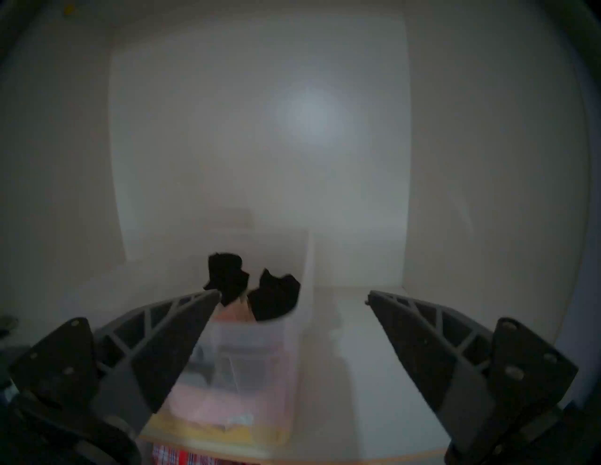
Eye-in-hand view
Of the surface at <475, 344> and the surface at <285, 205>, the surface at <285, 205> is lower.
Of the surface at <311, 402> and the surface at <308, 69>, the surface at <311, 402> is lower.
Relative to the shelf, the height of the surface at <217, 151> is 0.417 metres.
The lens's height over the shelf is 0.362 metres.
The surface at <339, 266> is 0.077 metres above the shelf.
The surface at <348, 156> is 0.381 metres above the shelf.
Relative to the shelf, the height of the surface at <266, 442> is 0.020 metres.
